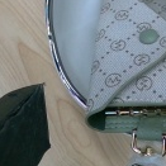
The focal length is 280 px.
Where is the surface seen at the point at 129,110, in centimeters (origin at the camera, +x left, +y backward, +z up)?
(-2.5, -14.4, -1.5)

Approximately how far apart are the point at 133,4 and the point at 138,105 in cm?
6.8

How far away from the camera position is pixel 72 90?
160mm

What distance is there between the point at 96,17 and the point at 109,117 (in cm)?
7.7

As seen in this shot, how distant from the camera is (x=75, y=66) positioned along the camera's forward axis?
0.170 metres

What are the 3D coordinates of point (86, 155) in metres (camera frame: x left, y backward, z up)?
(-0.004, -0.228, -0.058)

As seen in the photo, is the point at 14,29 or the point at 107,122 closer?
the point at 107,122

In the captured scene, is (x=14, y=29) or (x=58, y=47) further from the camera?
(x=14, y=29)

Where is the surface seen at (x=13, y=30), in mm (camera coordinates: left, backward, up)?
(55, -242, 43)

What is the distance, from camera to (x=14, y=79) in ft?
0.788

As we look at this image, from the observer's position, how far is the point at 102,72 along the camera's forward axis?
14.5 centimetres

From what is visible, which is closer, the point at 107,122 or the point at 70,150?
the point at 107,122

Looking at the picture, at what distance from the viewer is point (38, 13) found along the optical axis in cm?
24.0

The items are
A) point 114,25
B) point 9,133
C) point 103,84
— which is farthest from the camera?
point 114,25

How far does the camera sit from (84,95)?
161mm

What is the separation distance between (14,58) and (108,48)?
0.364 feet

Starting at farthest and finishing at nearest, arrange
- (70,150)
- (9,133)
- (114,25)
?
(70,150)
(114,25)
(9,133)

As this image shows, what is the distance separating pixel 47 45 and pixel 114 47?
3.84 inches

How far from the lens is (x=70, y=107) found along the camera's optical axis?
0.232 m

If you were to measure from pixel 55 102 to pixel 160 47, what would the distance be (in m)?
0.116

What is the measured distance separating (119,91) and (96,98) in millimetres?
12

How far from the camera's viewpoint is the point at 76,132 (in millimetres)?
230

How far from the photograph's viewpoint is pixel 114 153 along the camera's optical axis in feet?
0.736
